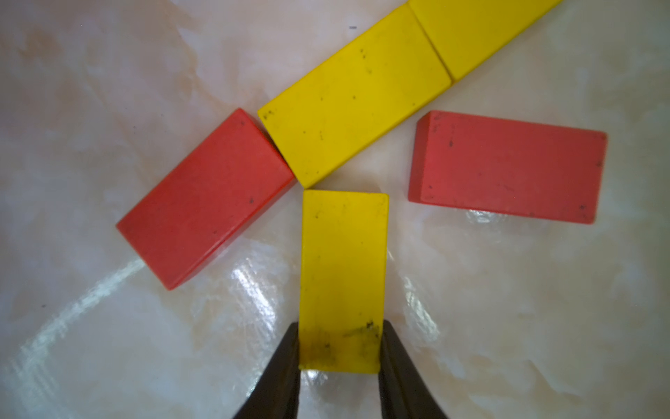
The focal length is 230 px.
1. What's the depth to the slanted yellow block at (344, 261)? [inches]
Roughly 3.3 inches.
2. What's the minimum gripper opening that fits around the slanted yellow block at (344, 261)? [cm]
Roughly 3.0 centimetres.
